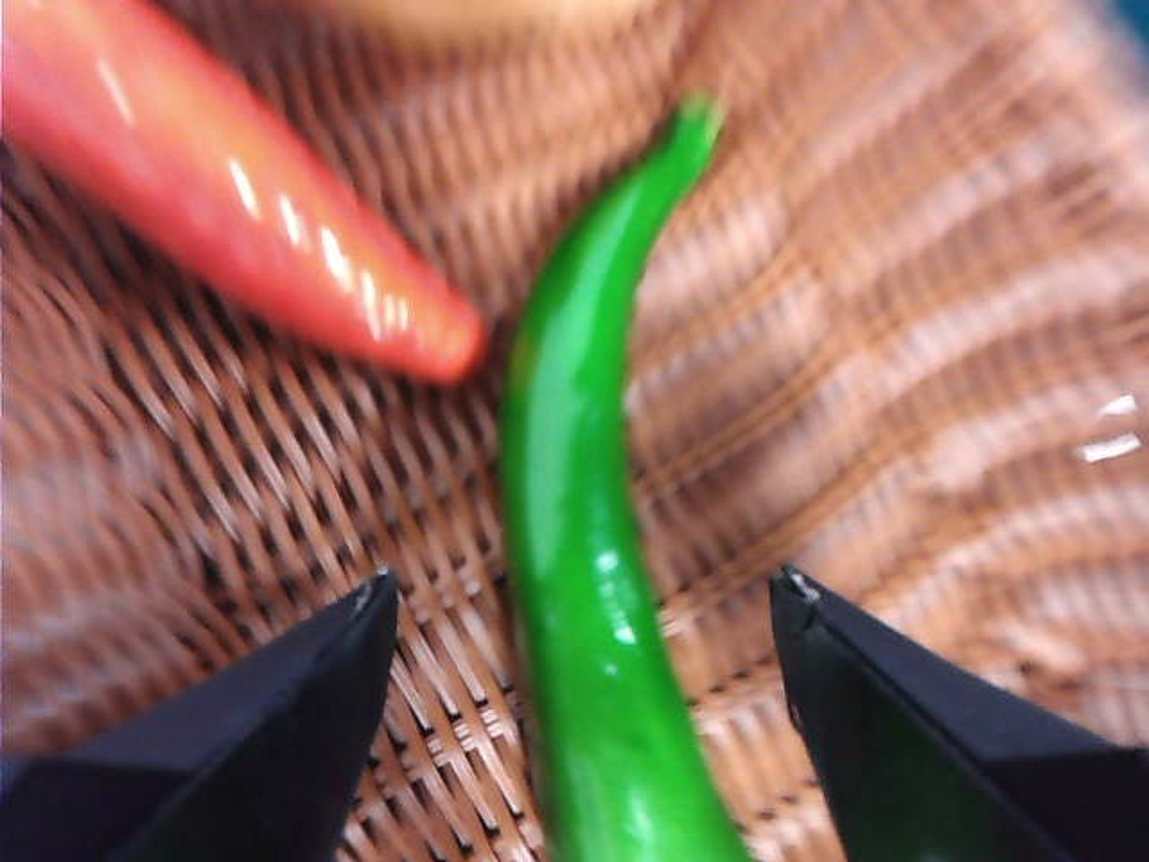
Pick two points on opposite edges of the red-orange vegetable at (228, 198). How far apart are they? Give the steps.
Actual span ≈ 3.1 cm
Opposite edges: (181, 266), (283, 120)
Span in the image = sqrt((283 - 181)^2 + (266 - 120)^2) = 178 px
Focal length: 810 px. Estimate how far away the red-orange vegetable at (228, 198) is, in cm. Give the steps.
Depth = focal length * actual span / span in the image = 810 * 3.1 / 178 = 14.1 cm
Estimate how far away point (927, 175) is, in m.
0.147
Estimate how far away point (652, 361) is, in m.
0.165
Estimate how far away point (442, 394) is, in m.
0.162
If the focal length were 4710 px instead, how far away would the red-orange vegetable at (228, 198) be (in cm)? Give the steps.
Depth = focal length * actual span / span in the image = 4710 * 3.1 / 178 = 82.0 cm
